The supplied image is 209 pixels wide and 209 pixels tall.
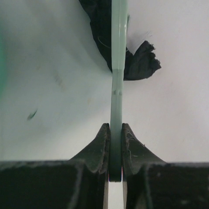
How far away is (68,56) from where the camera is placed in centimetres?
20.9

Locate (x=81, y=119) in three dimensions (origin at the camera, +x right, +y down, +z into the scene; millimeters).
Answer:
(-25, 17, 211)

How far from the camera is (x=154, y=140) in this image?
22.5 cm

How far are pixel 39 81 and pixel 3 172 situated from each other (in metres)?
0.179

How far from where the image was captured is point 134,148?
9.0 cm

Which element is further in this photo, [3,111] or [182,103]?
[182,103]

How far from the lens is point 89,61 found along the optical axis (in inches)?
8.39

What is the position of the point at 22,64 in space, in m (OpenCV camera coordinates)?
(-0.085, -0.041, 0.202)

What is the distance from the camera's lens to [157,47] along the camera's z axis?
227 mm

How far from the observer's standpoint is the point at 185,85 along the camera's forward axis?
0.232 meters

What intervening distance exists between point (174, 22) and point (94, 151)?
0.696 feet

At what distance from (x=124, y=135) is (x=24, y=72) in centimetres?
14.1

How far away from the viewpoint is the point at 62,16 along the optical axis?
0.209 m

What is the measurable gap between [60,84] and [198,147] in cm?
19.0

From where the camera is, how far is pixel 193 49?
0.769ft

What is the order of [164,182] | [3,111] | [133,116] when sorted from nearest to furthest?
[164,182] < [3,111] < [133,116]

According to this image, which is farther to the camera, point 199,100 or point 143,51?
point 199,100
